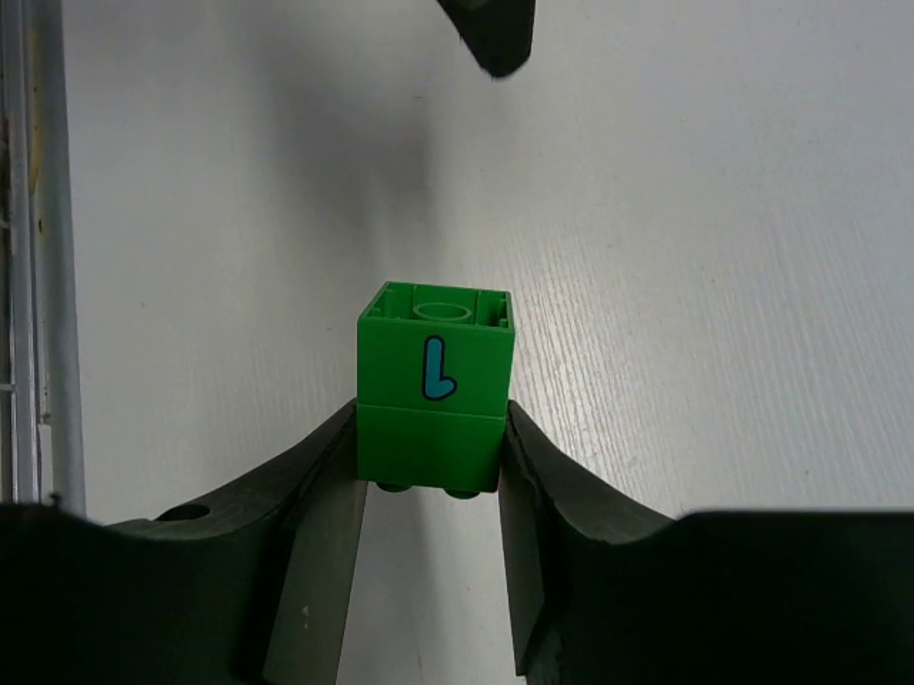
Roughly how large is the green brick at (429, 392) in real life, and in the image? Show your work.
Real size ≈ 4.7 cm
Edges: (422, 484), (439, 287)
Apparent size = √((439 − 422)² + (484 − 287)²) = 198 px
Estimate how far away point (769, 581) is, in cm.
3.1
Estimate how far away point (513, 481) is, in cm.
10.5
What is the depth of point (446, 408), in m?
0.116
